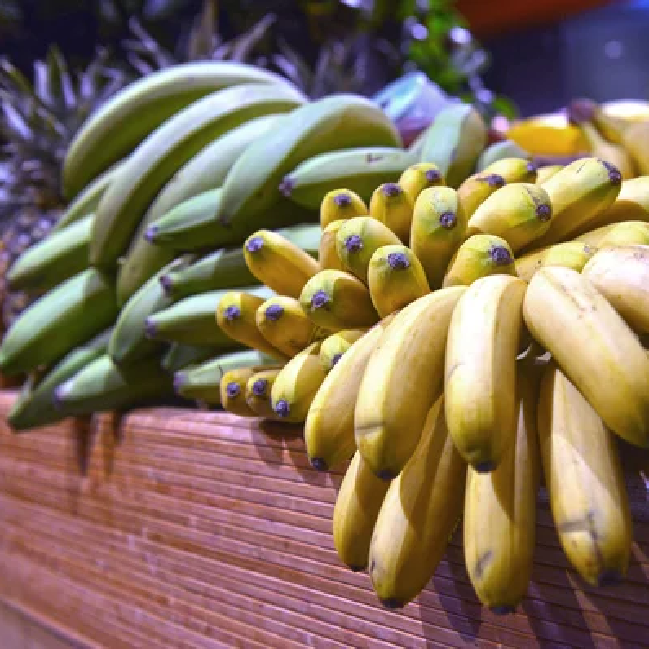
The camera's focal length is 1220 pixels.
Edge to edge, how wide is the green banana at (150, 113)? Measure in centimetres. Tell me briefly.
The width across the green banana at (150, 113) works out to 3.7 centimetres.
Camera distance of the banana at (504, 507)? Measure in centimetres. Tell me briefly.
The z-distance from the camera to the banana at (504, 507) is 51.7 centimetres.
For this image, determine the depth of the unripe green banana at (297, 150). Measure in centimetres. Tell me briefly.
The unripe green banana at (297, 150) has a depth from the camera of 74.1 centimetres.
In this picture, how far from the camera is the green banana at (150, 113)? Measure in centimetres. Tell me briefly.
Relative to the camera, the green banana at (150, 113) sits at a depth of 88.1 centimetres.
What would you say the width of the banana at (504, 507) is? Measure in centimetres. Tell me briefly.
From the image, the width of the banana at (504, 507) is estimated at 3.0 centimetres.
